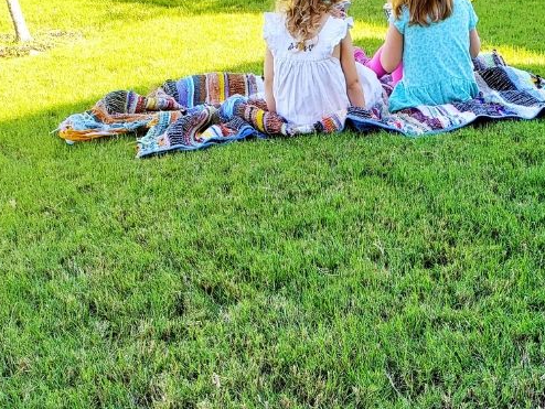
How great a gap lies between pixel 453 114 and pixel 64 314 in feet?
8.35

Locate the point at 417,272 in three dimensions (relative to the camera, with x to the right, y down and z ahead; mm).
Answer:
(542, 256, 2714)

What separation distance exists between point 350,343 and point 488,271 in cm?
65

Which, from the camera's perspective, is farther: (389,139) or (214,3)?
(214,3)

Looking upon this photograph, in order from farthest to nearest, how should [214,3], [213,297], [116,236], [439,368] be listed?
[214,3] > [116,236] > [213,297] > [439,368]

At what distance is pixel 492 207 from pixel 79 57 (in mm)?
4272

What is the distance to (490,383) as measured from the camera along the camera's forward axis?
7.10 ft

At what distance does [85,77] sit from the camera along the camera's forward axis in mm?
5704

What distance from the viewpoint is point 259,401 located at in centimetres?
223

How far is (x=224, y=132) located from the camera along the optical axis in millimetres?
4310

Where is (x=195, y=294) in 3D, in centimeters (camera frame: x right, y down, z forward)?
(-28, 33, 275)

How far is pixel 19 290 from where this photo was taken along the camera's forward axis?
2926mm

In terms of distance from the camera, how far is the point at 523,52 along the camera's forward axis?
5418mm

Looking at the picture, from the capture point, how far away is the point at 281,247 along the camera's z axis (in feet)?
9.84

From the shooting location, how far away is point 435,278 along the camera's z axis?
8.85 feet

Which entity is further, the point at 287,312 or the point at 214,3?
the point at 214,3

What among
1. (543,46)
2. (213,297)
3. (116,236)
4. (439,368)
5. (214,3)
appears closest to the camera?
(439,368)

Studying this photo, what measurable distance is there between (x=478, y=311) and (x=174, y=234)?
1343 millimetres

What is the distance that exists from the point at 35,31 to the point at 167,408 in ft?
19.1

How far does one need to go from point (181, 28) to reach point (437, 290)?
4945 millimetres

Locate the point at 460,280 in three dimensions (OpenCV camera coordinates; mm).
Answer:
(689, 280, 2649)

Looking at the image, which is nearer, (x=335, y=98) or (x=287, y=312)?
(x=287, y=312)

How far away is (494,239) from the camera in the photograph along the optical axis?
2.88 metres
